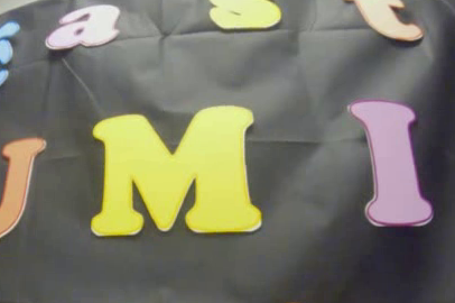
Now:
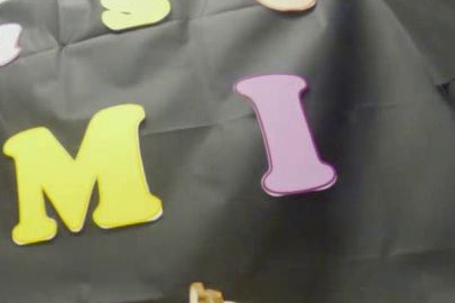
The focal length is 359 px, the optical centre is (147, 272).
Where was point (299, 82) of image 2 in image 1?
[409, 113]
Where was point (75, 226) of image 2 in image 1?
[164, 224]
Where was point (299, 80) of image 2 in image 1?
[409, 111]
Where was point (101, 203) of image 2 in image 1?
[196, 205]
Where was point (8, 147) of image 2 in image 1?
[98, 130]
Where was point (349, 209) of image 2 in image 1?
[435, 248]
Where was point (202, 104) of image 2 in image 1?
[311, 120]
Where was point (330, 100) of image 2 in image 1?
[432, 135]
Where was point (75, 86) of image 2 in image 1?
[178, 79]
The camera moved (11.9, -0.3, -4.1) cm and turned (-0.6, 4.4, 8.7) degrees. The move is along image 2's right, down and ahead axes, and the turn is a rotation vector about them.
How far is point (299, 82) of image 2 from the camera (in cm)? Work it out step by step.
In image 1: (409, 113)
Lens distortion: too large to triangulate
Depth ≈ 61.6 cm
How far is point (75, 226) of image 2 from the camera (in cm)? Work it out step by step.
In image 1: (164, 224)
Lens distortion: too large to triangulate
Depth ≈ 75.5 cm
